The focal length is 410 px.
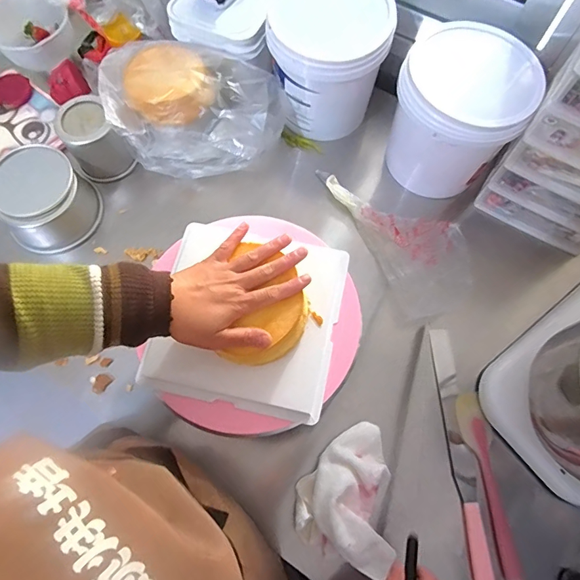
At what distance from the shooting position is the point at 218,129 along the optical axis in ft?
2.205

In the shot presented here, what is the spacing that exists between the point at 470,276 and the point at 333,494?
0.394m

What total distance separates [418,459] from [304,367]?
1.908ft

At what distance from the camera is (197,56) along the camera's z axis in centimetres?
66.5

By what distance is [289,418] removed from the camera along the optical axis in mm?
496

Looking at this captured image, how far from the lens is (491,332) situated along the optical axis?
96.5 cm

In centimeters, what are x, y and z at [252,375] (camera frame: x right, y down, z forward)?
(-4.5, 10.5, 50.7)

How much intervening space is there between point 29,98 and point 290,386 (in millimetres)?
738

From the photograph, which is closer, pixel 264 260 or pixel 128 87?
pixel 264 260

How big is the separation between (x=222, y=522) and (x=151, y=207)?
612mm

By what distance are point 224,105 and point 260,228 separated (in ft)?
0.796

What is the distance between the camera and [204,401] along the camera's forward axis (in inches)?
19.96

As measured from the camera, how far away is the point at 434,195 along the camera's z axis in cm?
76.5

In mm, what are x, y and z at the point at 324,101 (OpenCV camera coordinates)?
(58, -318, 699)

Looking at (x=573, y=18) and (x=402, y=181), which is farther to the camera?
(x=402, y=181)

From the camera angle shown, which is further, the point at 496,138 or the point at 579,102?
the point at 496,138

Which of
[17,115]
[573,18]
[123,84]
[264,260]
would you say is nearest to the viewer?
[264,260]

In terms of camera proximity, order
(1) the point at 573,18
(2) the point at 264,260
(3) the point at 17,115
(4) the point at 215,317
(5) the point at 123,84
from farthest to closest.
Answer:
(3) the point at 17,115
(5) the point at 123,84
(1) the point at 573,18
(2) the point at 264,260
(4) the point at 215,317

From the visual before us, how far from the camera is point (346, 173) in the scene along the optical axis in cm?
97.9

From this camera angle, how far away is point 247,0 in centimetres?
71.5

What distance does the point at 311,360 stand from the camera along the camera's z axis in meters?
0.511

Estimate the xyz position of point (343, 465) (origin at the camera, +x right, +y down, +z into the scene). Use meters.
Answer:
(0.073, 0.241, 0.567)

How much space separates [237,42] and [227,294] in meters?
0.484
